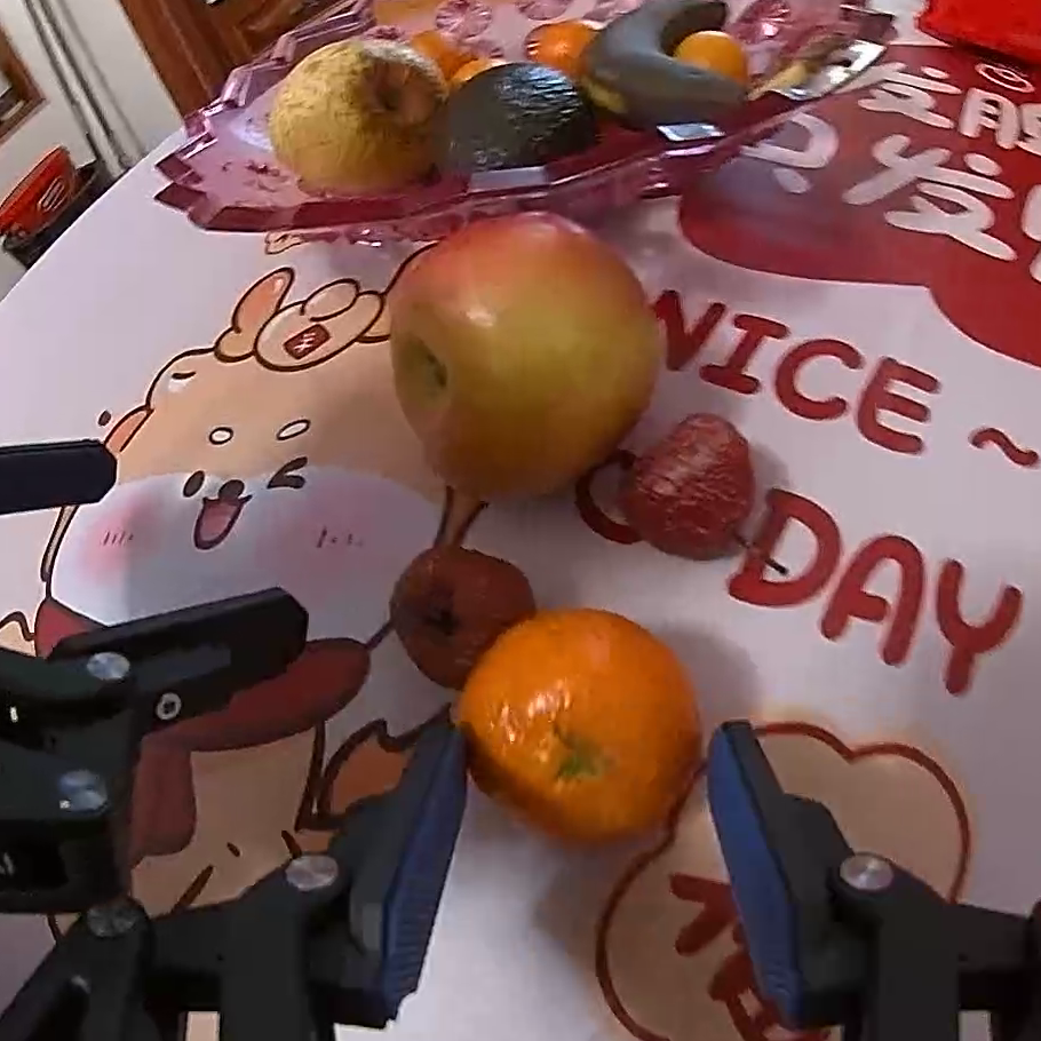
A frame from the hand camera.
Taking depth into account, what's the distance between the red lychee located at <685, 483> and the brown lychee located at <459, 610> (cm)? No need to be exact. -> Just about 6 centimetres.
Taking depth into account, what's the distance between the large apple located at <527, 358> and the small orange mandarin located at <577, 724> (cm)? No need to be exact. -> Just about 7 centimetres.
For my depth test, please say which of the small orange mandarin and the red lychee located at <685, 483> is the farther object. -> I'd go with the red lychee.
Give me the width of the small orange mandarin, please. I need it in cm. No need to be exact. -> I'd put it at 4 centimetres.
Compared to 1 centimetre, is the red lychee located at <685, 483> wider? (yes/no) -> Yes
